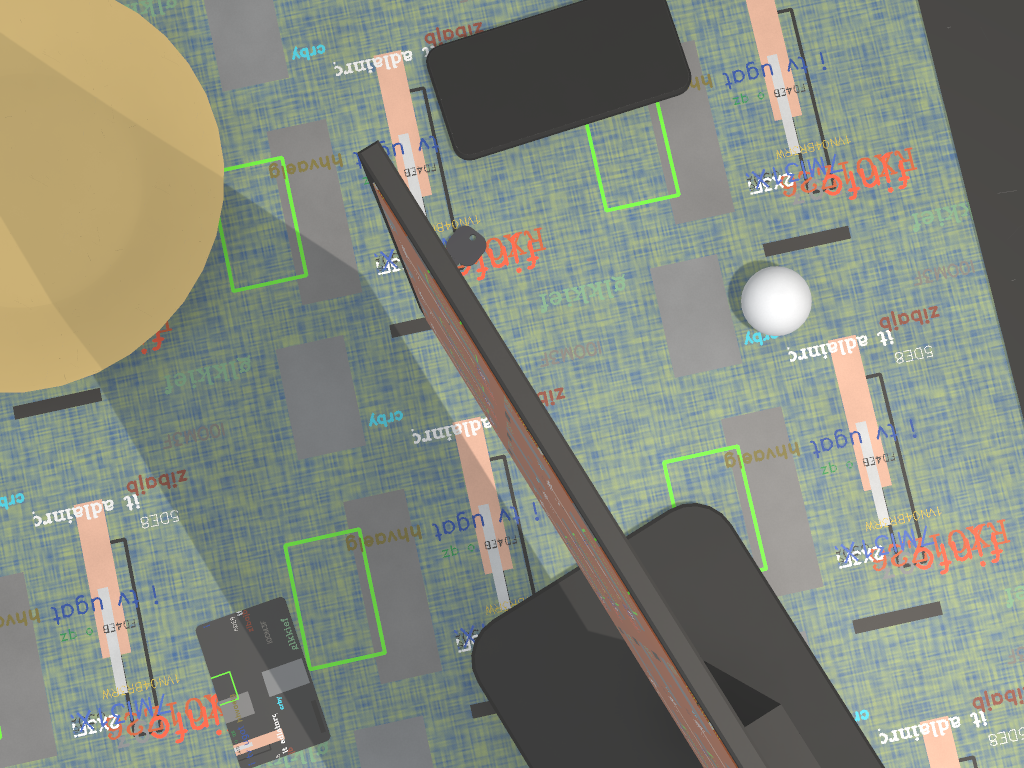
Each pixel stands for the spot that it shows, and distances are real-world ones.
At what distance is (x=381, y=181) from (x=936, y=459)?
0.521 meters

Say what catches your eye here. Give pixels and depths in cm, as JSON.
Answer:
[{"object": "ball", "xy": [776, 301], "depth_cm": 91.5}, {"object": "key", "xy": [466, 246], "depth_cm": 95.5}]

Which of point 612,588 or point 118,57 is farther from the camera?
point 118,57

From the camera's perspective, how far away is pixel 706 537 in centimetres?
93.0

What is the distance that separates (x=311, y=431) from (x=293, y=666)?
0.135 m

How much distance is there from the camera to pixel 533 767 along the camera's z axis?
91.7cm

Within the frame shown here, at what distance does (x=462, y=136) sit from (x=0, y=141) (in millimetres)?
272

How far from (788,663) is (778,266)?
0.225 metres

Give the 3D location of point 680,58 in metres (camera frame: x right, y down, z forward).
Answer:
(0.099, -0.191, 0.962)

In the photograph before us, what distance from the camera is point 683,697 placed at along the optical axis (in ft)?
1.887

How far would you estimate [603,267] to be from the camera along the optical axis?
0.957 metres

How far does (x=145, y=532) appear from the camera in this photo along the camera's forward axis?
0.942m

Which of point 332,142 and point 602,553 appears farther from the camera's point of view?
point 332,142

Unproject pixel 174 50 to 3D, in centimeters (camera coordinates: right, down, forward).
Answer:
(-19.6, -19.3, 94.8)

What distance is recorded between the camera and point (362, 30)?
3.191 ft

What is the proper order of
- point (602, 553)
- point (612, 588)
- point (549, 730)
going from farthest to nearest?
point (549, 730) → point (612, 588) → point (602, 553)

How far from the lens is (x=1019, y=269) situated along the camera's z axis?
176.3 cm

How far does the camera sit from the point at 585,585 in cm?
92.8
